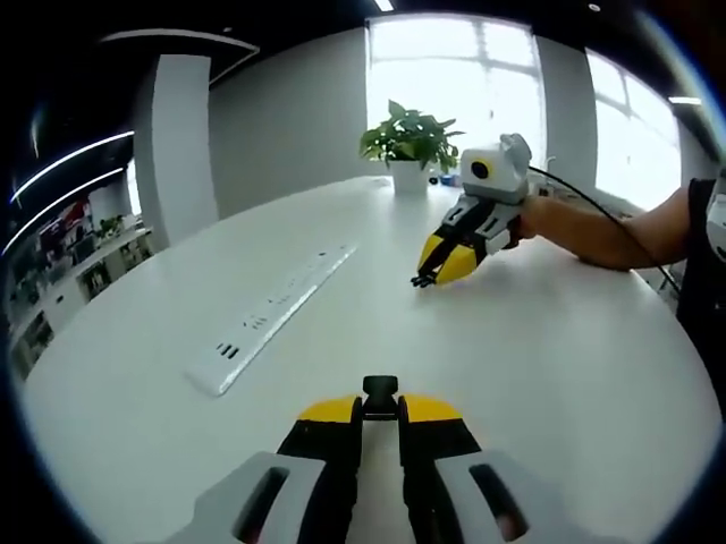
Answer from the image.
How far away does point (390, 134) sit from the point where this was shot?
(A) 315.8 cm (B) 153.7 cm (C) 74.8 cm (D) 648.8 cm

C

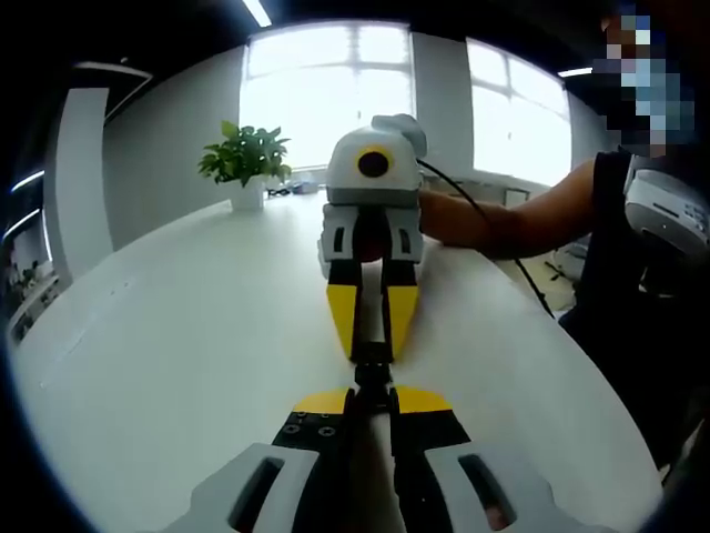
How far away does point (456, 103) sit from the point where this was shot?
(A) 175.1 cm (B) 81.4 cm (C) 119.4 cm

A

